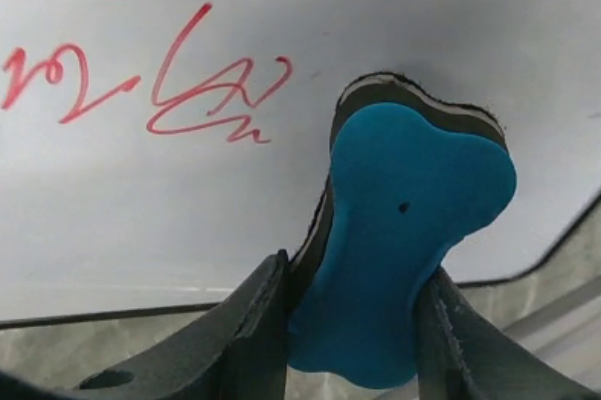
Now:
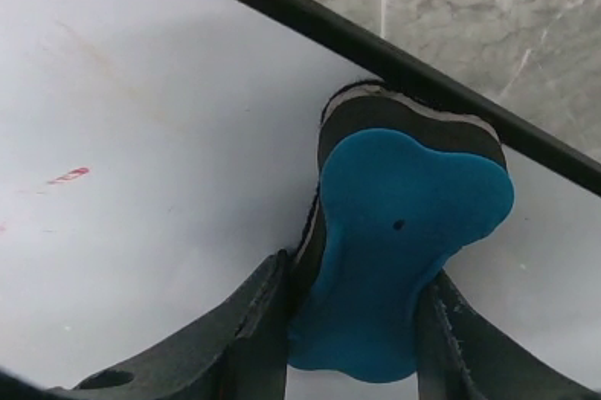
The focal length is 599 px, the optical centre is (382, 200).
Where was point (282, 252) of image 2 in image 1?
on the gripper
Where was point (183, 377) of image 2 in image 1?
on the gripper
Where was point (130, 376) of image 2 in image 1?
on the gripper
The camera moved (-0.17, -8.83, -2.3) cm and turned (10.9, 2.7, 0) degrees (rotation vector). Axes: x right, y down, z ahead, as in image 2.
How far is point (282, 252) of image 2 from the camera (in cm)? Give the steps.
Same point in image 1: it moves with the camera, so can't triangulate
Depth by eye ≈ 14.6 cm
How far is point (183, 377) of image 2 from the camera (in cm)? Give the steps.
Same point in image 1: it moves with the camera, so can't triangulate
Depth by eye ≈ 7.6 cm
